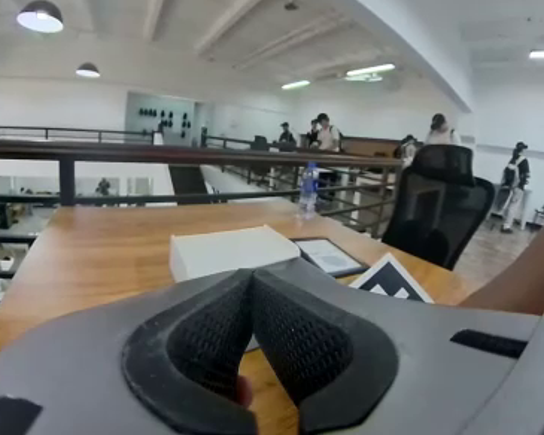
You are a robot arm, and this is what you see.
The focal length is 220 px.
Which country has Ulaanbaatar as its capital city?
Mongolia
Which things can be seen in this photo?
A wooden desk, a white box-like object, a plastic bottle, a black-and-white patterned card, a dark-framed flat item, a black office chair, railings, ceiling lights and several people are in view.
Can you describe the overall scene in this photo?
A gripper with dark, textured jaws reaches over a wooden desk in a bright, white-walled indoor space. On the desk are a white box-like object, a plastic bottle and a few flat items, with a black mesh office chair beside it. Behind a dark railing, several people can be seen in the background, and lamps hang from the ceiling.
Which is farther away in this picture, the surface at (201,224) or the point at (233,253)?
surface at (201,224)
Determine whether the surface at (236,183) is located at a distance greater than 200 centimetres from the camera.
yes
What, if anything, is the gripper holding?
The gripper doesn't appear to be holding any object.
